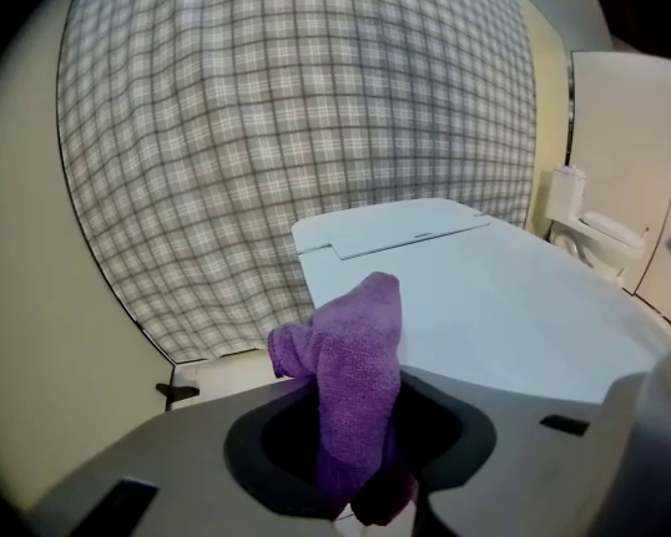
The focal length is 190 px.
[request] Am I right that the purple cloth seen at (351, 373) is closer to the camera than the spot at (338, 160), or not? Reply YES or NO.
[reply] YES
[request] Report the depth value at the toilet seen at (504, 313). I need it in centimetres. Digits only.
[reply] 13.0
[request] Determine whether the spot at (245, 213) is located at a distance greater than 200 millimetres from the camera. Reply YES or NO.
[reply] YES
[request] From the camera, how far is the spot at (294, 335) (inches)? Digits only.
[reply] 3.9
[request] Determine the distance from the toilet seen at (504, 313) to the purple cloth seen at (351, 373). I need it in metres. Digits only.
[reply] 0.159
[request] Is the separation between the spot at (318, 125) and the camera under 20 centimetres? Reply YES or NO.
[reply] NO
